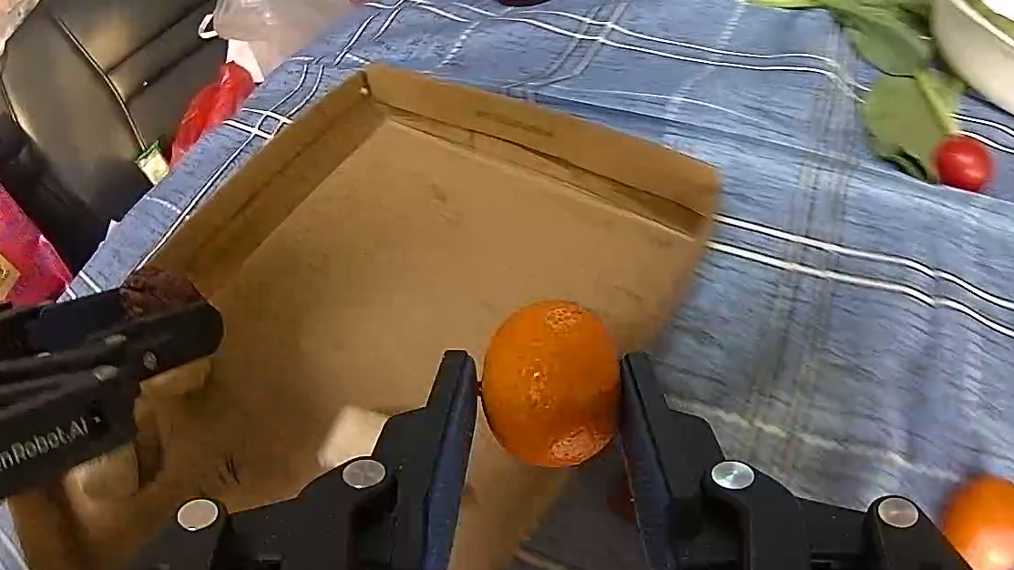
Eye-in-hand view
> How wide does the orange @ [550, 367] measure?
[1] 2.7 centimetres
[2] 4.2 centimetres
1
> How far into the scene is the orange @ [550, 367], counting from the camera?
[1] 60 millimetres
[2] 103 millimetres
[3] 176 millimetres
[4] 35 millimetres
2
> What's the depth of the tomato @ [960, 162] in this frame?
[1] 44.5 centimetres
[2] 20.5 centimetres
2
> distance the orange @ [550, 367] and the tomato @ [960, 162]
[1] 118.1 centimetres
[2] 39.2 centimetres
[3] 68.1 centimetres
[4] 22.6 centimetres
4
